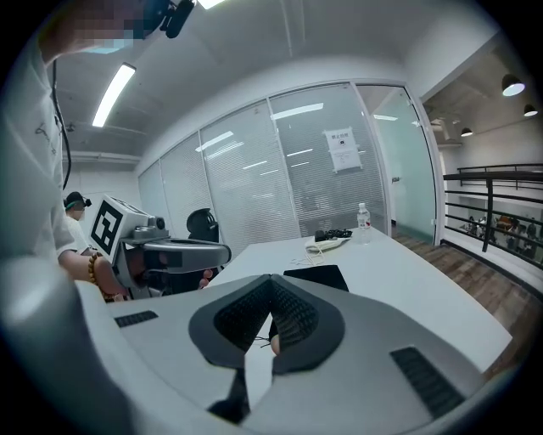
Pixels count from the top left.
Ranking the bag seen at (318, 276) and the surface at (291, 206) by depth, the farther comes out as the surface at (291, 206).
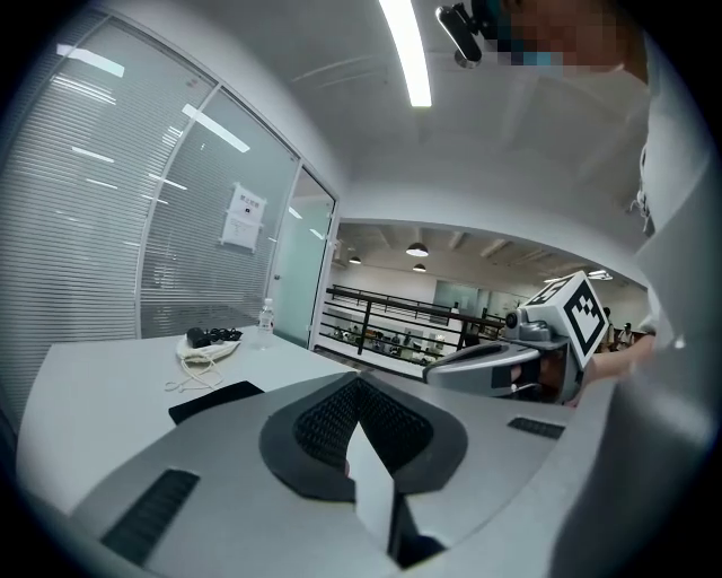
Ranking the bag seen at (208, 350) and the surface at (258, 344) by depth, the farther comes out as the surface at (258, 344).
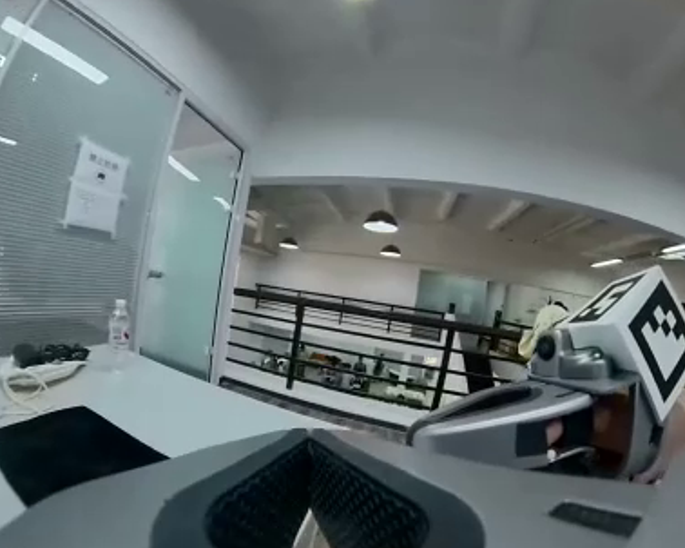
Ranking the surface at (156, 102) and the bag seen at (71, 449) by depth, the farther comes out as the surface at (156, 102).
